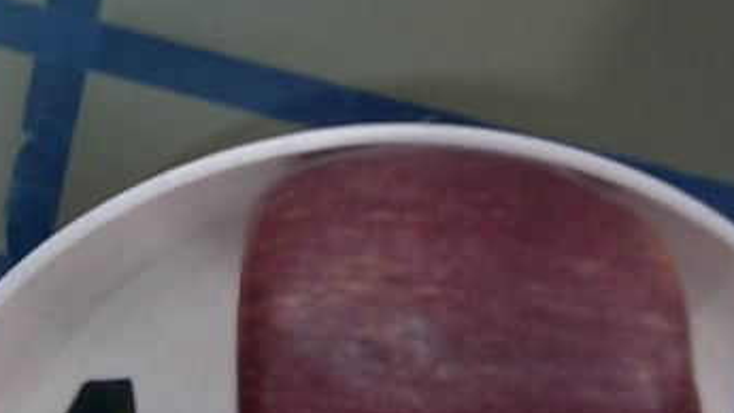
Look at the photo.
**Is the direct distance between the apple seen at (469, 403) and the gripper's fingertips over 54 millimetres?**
no

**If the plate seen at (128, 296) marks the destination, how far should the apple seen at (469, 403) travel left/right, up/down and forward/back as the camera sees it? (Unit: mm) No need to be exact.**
left by 58, then up by 4, then forward by 67

